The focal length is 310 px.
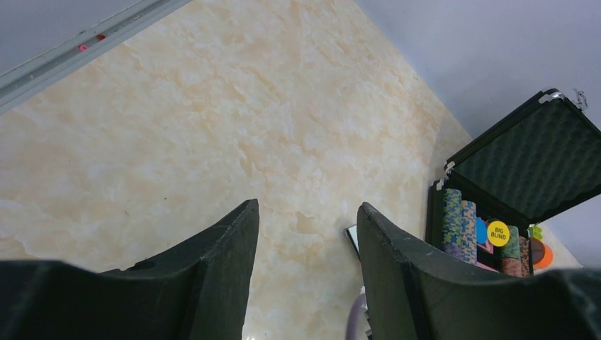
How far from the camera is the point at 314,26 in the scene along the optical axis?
0.551m

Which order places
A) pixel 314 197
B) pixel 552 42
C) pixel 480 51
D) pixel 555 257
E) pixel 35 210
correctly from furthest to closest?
pixel 555 257
pixel 480 51
pixel 552 42
pixel 314 197
pixel 35 210

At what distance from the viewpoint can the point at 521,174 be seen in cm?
58.2

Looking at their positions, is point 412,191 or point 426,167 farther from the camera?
point 426,167

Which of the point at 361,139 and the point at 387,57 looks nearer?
the point at 361,139

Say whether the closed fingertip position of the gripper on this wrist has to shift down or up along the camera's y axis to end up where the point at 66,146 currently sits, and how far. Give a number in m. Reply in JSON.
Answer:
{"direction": "up", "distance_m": 0.043}

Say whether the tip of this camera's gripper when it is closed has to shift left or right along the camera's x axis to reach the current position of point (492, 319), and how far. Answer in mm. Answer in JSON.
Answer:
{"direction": "right", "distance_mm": 28}

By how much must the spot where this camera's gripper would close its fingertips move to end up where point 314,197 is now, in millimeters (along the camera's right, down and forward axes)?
(13, 21, 299)

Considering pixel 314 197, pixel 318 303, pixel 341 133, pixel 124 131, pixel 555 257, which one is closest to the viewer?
pixel 124 131

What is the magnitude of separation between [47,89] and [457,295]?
16.14 inches

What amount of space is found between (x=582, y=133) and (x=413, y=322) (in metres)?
0.625

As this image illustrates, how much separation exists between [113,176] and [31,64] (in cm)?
14.6

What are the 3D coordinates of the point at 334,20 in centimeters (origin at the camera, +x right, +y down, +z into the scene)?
(5.5, -28.7, 58.7)

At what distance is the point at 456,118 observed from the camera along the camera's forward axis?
2.353 ft

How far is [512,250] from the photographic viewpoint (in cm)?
60.9

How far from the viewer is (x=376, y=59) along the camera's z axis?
0.620m

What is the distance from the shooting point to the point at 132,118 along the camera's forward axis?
350 mm

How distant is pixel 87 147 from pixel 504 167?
652 mm

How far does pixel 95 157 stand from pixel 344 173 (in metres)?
0.331

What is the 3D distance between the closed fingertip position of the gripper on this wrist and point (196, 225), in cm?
24.5

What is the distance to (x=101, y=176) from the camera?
31.9cm

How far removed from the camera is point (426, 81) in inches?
27.39

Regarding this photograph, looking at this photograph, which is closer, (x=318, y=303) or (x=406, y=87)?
(x=318, y=303)

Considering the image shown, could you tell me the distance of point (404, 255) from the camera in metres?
0.084

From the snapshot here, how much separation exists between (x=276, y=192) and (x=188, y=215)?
0.391ft

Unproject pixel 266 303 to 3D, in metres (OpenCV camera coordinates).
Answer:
(-0.048, 0.162, 0.371)

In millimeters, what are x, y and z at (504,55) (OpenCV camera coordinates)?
(392, -225, 596)
